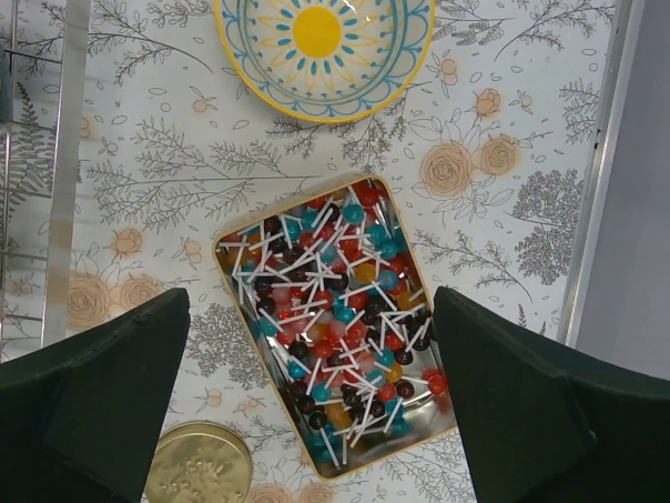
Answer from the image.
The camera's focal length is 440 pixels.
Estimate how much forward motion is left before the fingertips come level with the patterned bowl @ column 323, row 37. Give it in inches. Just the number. 7.9
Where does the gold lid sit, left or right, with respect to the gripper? left
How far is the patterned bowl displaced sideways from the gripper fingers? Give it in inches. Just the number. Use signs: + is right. +0.2
